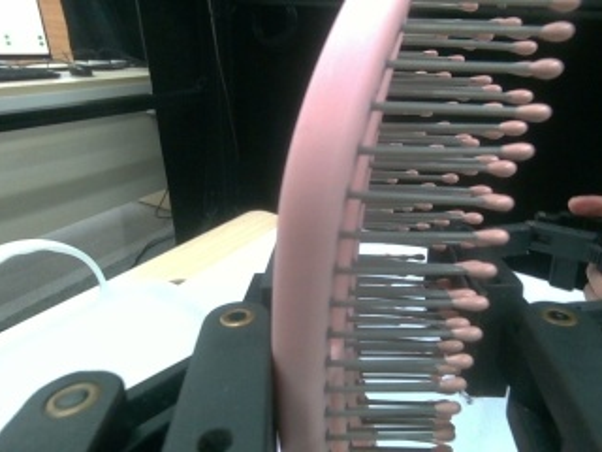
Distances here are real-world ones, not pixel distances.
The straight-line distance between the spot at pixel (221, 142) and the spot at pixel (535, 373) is 1.48 m.
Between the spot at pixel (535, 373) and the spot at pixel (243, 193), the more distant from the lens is the spot at pixel (243, 193).
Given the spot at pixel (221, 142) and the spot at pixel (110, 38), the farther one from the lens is the spot at pixel (110, 38).
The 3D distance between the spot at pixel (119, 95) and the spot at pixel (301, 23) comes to 0.63 m.
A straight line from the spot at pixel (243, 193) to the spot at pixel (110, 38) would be 0.95 m long.
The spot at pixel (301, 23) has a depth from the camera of 1.32 m.
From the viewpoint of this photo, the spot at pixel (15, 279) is 1.51 m away.
